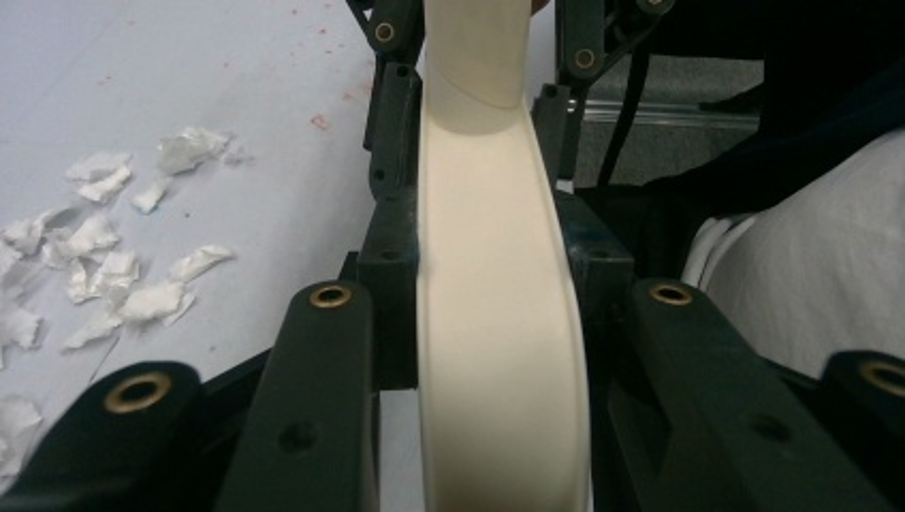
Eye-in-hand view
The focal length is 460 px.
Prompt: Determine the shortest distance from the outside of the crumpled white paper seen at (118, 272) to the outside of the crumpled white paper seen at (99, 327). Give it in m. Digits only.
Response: 0.010

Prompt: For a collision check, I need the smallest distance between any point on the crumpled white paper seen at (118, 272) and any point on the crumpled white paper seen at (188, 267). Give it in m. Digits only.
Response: 0.016

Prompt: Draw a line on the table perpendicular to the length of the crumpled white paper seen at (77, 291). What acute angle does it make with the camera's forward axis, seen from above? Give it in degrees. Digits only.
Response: 55

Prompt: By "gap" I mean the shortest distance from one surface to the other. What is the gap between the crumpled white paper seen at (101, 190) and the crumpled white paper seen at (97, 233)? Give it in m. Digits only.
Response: 0.009

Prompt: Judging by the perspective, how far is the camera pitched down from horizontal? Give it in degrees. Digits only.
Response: 56

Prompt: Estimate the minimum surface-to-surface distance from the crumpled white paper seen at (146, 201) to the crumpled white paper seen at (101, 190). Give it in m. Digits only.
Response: 0.014

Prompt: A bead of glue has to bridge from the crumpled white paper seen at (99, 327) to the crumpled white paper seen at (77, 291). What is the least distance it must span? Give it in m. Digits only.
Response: 0.012

